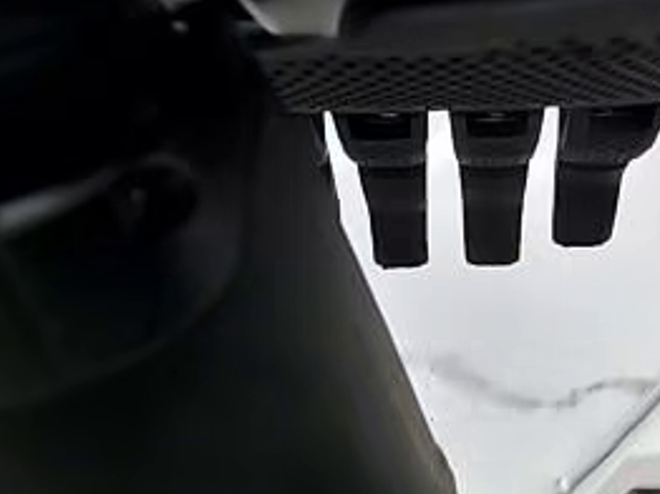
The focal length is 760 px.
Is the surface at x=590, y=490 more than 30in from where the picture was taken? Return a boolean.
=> false
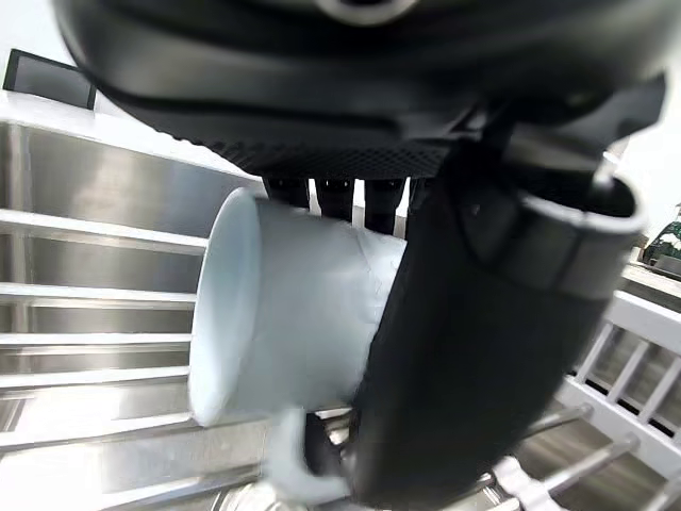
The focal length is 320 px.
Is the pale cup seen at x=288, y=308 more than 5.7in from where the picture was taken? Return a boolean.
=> false
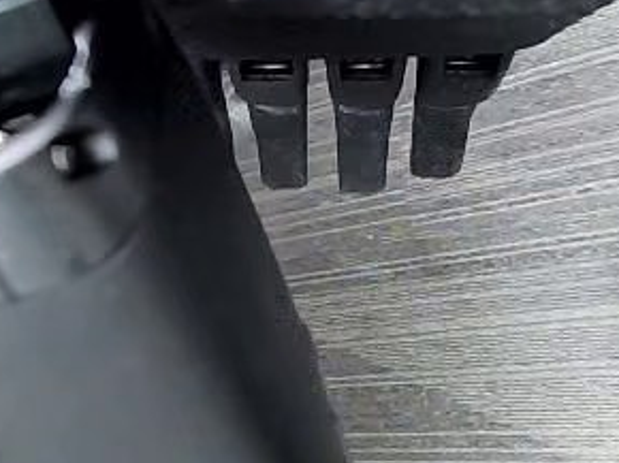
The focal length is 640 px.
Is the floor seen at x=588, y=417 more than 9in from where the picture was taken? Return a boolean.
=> true
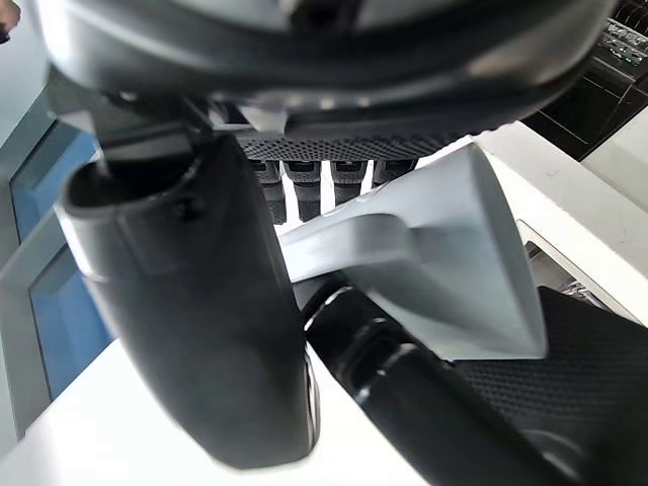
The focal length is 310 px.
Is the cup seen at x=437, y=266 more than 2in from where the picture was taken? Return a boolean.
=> true
